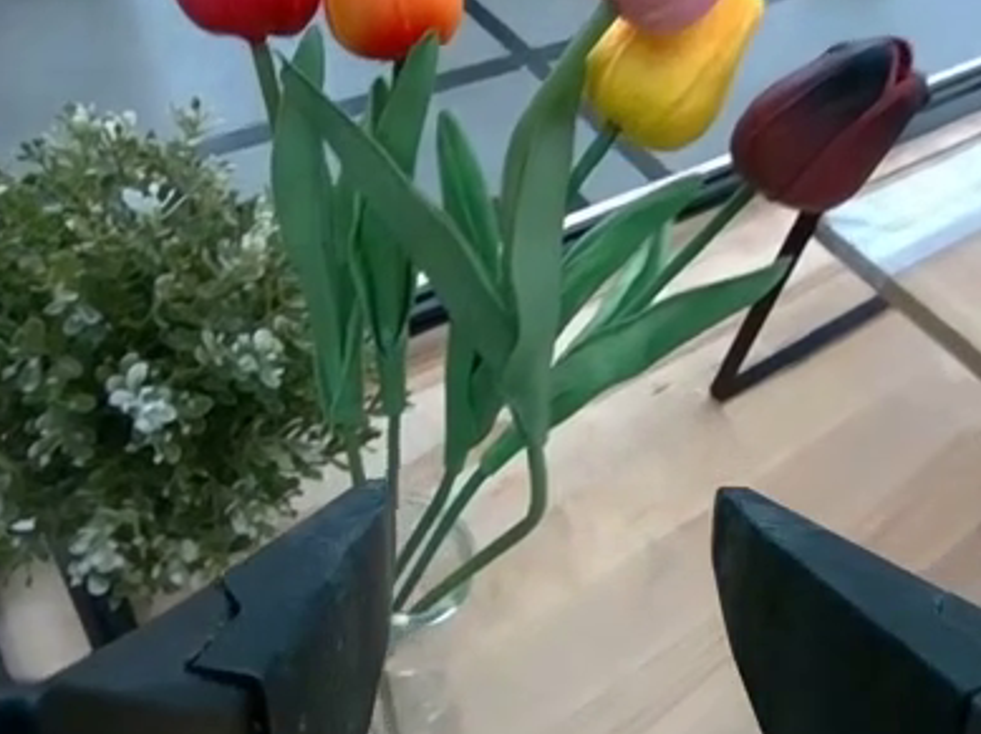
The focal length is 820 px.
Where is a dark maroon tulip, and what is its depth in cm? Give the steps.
Position in the image: (820, 127)
Opposite edges: (790, 74), (880, 163)
Span in pixels = sqrt((880 - 790)^2 + (163 - 74)^2) = 127 px
Real span: about 3.0 cm
Depth = focal length * real span / span in pixels = 820 * 3.0 / 127 = 19.4 cm
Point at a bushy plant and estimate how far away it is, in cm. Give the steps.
Position in the image: (79, 351)
Opposite edges: (38, 139), (108, 588)
Span in pixels = sqrt((108 - 38)^2 + (588 - 139)^2) = 454 px
Real span: about 14.7 cm
Depth = focal length * real span / span in pixels = 820 * 14.7 / 454 = 26.6 cm
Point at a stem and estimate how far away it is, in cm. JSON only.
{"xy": [261, 46], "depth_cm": 18.9}
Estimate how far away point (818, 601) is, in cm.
7.9
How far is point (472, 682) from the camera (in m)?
0.381
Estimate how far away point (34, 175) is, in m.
0.248
